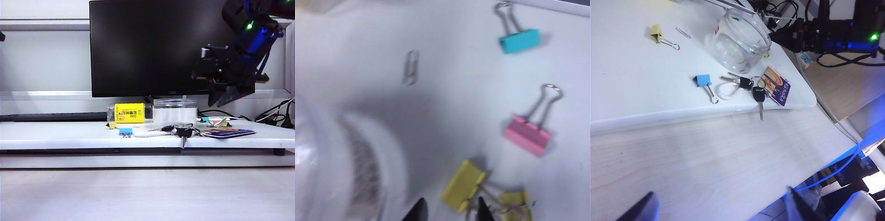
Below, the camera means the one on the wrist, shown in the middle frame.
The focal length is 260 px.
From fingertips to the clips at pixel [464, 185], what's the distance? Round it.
approx 0.05 m

